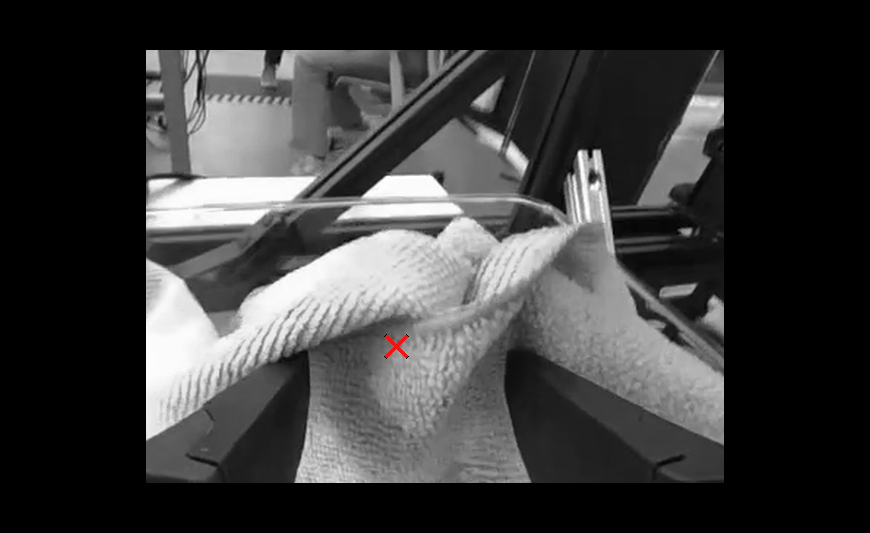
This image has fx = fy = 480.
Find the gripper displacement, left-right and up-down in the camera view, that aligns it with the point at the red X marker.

left 0.005 meters; up 0.013 meters

